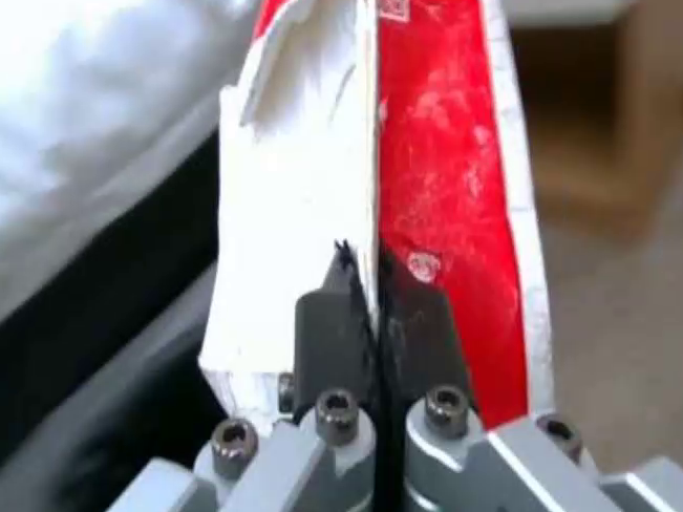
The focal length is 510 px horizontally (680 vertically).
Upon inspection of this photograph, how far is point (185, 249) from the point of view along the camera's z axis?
70.8cm

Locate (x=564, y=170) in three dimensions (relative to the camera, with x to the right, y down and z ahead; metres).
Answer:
(0.354, -0.101, 0.838)

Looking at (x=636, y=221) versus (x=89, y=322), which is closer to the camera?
(x=89, y=322)

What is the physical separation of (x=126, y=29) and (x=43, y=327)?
286mm

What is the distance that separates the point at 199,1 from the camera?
25.30 inches

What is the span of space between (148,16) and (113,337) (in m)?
0.311

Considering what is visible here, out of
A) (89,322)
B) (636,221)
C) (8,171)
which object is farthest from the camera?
(636,221)

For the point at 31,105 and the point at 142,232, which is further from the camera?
the point at 142,232

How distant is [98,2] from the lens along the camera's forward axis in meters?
0.574

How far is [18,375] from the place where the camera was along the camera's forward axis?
0.583 m

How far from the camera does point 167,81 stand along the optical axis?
630mm

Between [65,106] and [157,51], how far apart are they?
4.80 inches

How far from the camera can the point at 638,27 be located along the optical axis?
2.119ft

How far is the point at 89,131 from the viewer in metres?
0.571

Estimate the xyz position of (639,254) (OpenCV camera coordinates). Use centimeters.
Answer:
(43.3, -0.1, 77.0)

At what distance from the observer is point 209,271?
0.722 meters

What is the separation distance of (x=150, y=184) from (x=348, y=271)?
0.575 m

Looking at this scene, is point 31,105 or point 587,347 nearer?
point 31,105

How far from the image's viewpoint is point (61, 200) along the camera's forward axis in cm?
55.9

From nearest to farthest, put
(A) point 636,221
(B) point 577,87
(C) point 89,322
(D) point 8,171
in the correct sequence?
(D) point 8,171, (C) point 89,322, (A) point 636,221, (B) point 577,87

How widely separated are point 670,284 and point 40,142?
31.65 inches

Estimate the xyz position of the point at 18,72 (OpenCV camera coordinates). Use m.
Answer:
(-0.342, -0.145, 0.523)

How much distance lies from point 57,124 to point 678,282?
0.799m
